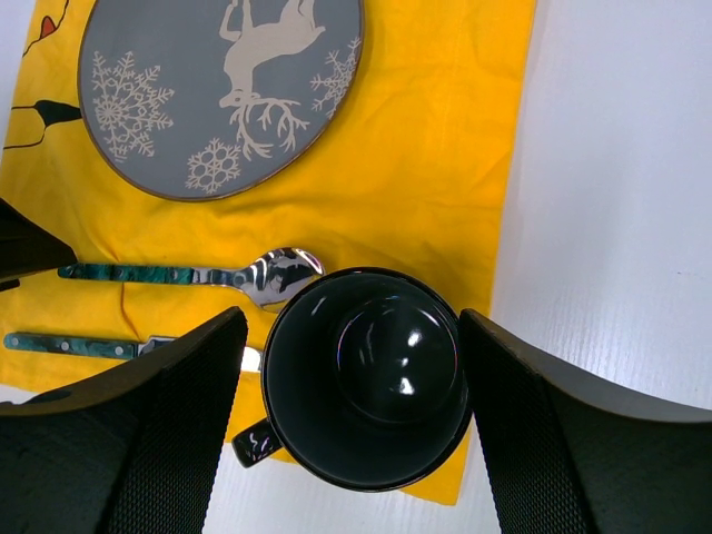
Question: Can you tell how far the spot at (228, 137) is from the camera? No need to be exact. Reply in plain English.
Answer: 29 centimeters or so.

Question: Can you tell how far the spot at (620, 52) is from the camera? No need to be exact. Reply in plain English.
Answer: 24 centimeters or so.

Question: Can you tell how far the spot at (534, 478) is from the camera? No need to be exact. Reply in plain English.
Answer: 9 centimeters or so.

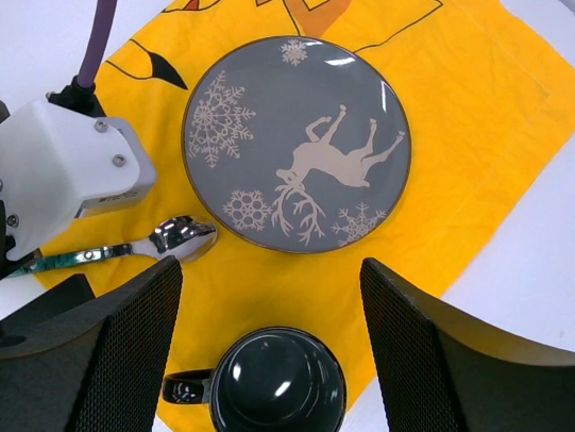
Question: Can you tell how far the spot at (364, 220) is from the camera? No need to be exact. Reply in plain English.
Answer: 38 centimeters or so.

Question: Can you tell how far the spot at (117, 305) is from the camera? No need to be exact. Reply in plain English.
Answer: 10 centimeters or so.

Question: Can you tell how far the spot at (281, 269) is from the camera? No need to be exact. Reply in plain English.
Answer: 37 centimeters or so.

